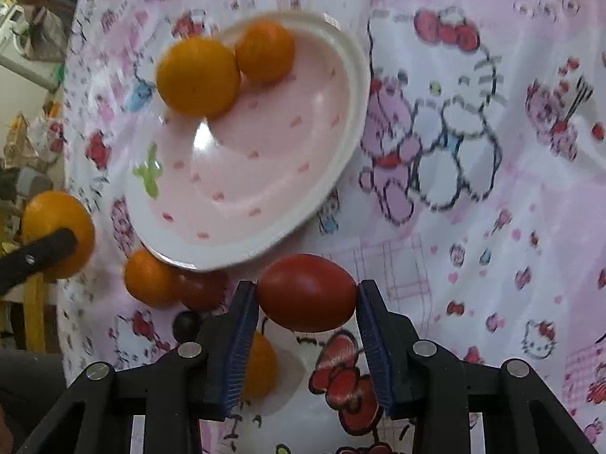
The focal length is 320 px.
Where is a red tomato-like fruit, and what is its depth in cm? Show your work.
Location: (304, 293)
Edges: (306, 254), (306, 332)
Apparent size = 332 - 254 = 78 px
Physical size ≈ 2.9 cm
Depth = focal length × physical size / apparent size = 320 × 2.9 / 78 = 11.9 cm
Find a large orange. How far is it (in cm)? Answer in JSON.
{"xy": [197, 76], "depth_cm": 19.8}
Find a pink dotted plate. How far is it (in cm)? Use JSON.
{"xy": [215, 193], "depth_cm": 21.7}
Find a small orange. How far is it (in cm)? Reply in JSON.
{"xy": [266, 43], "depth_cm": 19.4}
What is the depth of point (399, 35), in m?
0.175
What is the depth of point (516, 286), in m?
0.116
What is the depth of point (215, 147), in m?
0.229
